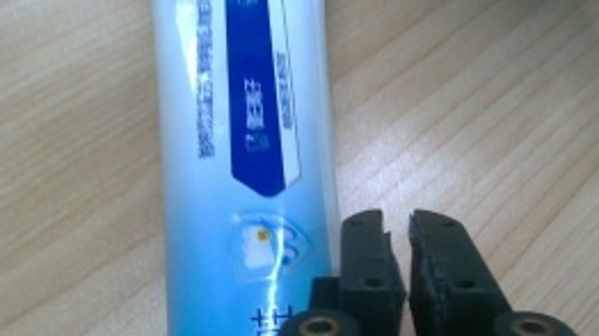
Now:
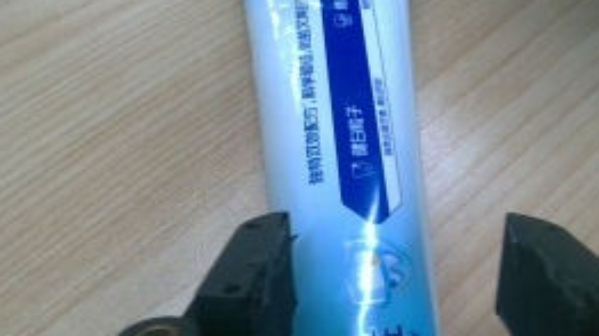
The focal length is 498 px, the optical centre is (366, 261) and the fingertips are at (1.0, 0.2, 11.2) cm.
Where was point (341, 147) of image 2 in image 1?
[236, 120]
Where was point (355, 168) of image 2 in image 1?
[249, 140]
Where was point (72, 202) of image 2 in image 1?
out of view
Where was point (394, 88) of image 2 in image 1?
[299, 64]
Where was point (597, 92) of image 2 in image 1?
[522, 83]
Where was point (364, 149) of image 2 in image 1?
[261, 122]
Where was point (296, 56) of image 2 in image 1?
[194, 32]
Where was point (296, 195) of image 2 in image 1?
[185, 170]
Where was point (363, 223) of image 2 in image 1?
[254, 197]
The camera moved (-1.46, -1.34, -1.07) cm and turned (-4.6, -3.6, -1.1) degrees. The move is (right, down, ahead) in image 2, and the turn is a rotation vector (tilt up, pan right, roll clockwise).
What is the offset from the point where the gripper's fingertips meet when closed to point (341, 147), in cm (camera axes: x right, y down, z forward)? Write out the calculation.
In image 1: (236, 120)
Lens distortion: small
With the camera's turn undone = (236, 120) rotated by (4.6, 3.6, 1.1) degrees = (269, 76)
Shift in x = 269 - 341 = -72 px
Pixels from centre = 269 - 366 = -97 px
Depth = (focal length * move right - pixels from centre * move ahead) / shift = (498 * (-1.46) - (-97) * (-1.07)) / (-72) = (-727.08 - 103.79) / (-72) = -830.87 / (-72) = 11.5 cm
Right of the camera = (x - centre x) * depth / focal length = (341 - 366) * 11.5 / 498 = -0.6 cm
Down from the camera = (y - centre y) * depth / focal length = (147 - 261) * 11.5 / 498 = -2.6 cm
Offset = (right, down, depth) - fingertips = (-0.6, -2.6, 11.5) - (1.0, 0.2, 11.2) = (-1.6, -2.8, 0.3) cm
Between the fingers? no
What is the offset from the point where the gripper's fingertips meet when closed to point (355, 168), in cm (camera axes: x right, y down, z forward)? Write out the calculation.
In image 1: (249, 140)
Lens distortion: small
With the camera's turn undone = (249, 140) rotated by (4.6, 3.6, 1.1) degrees = (282, 97)
Shift in x = 282 - 355 = -73 px
Pixels from centre = 282 - 366 = -84 px
Depth = (focal length * move right - pixels from centre * move ahead) / shift = (498 * (-1.46) - (-84) * (-1.07)) / (-73) = (-727.08 - 89.88) / (-73) = -816.96 / (-73) = 11.2 cm
Right of the camera = (x - centre x) * depth / focal length = (355 - 366) * 11.2 / 498 = -0.2 cm
Down from the camera = (y - centre y) * depth / focal length = (168 - 261) * 11.2 / 498 = -2.1 cm
Offset = (right, down, depth) - fingertips = (-0.2, -2.1, 11.2) - (1.0, 0.2, 11.2) = (-1.2, -2.3, 0.0) cm
Between the fingers? no
